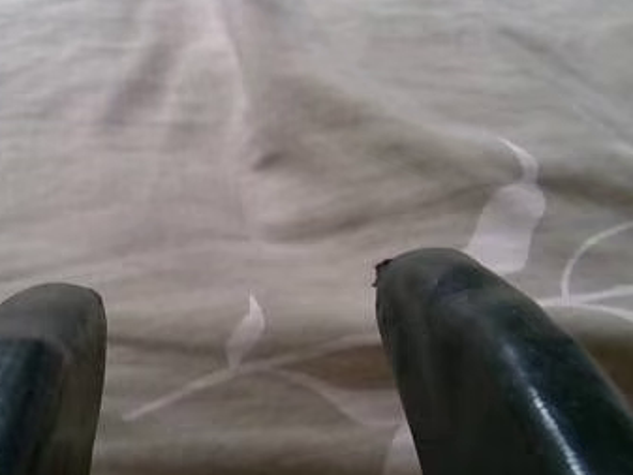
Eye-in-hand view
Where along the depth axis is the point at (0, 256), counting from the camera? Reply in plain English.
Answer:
The distance between the lens and the point at (0, 256) is 21.3 centimetres.
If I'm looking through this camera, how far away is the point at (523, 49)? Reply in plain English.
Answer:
The point at (523, 49) has a depth from the camera of 28.5 centimetres.
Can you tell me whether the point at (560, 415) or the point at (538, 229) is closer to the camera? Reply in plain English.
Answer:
For the point at (560, 415) versus the point at (538, 229), closer to the camera is the point at (560, 415).
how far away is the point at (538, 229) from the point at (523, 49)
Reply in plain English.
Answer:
The point at (523, 49) and the point at (538, 229) are 8.1 centimetres apart.
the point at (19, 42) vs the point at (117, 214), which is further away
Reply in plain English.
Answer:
As for the point at (19, 42) and the point at (117, 214), the farther away is the point at (19, 42).
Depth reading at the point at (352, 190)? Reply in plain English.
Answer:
The distance from the camera to the point at (352, 190) is 23.9 centimetres.
